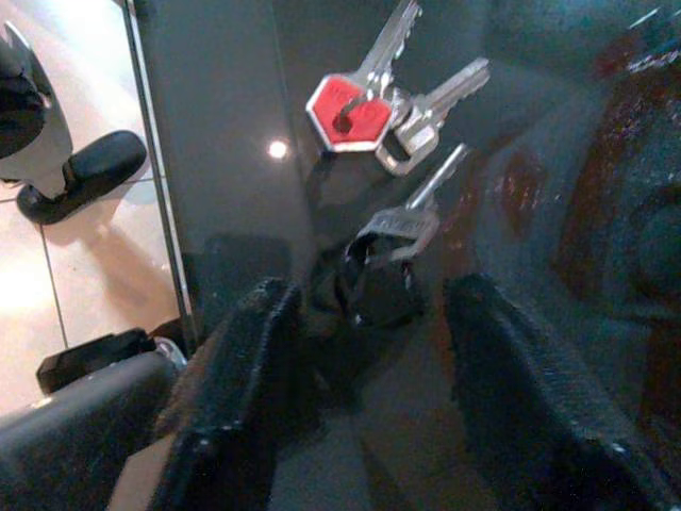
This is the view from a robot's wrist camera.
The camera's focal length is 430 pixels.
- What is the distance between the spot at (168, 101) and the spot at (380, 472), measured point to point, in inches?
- 4.8 in
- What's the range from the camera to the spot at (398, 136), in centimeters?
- 12.4 cm
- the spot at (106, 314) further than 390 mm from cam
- yes
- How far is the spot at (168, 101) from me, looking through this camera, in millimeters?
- 128 mm
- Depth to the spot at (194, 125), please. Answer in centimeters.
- 12.9 cm
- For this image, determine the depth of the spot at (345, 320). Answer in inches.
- 4.9 in
